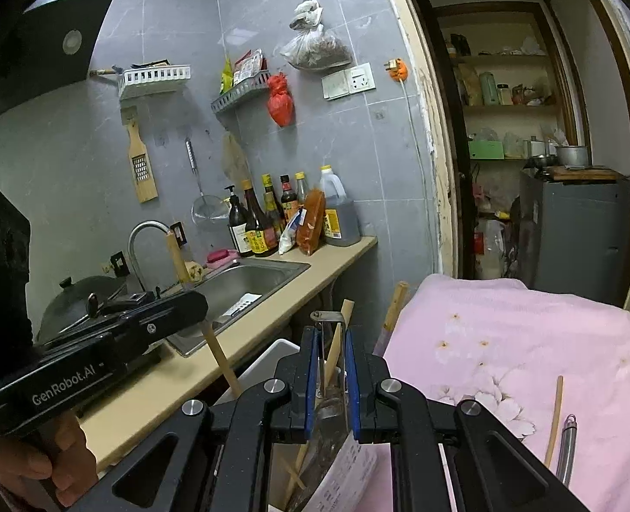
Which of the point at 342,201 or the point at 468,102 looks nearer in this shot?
the point at 342,201

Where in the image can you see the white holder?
(351,477)

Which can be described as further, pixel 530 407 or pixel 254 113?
pixel 254 113

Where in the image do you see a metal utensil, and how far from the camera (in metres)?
[329,316], 0.135 metres

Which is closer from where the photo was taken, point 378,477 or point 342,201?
point 378,477

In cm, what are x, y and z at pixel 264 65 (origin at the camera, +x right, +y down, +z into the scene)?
(-19.5, -71.2, 79.1)

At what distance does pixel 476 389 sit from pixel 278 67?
1.052m

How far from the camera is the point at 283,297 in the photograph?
607 mm

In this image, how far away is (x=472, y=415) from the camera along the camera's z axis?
5.7 centimetres

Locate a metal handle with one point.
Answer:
(567,446)

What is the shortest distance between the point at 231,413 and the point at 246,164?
1.093 metres

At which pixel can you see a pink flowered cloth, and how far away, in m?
[520,334], 0.307 m

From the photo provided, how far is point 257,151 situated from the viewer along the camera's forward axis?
39.22 inches

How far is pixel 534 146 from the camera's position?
1182 mm

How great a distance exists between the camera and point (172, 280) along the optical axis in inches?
33.67

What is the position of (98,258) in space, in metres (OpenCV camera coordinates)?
(-0.684, -0.002, 0.633)

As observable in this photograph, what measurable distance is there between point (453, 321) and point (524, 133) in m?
1.815

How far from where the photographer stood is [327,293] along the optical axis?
90.2 cm

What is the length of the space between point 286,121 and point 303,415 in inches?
35.33

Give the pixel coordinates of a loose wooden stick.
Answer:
(556, 412)

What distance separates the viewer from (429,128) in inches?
24.26

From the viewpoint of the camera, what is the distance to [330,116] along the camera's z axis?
75.9 cm
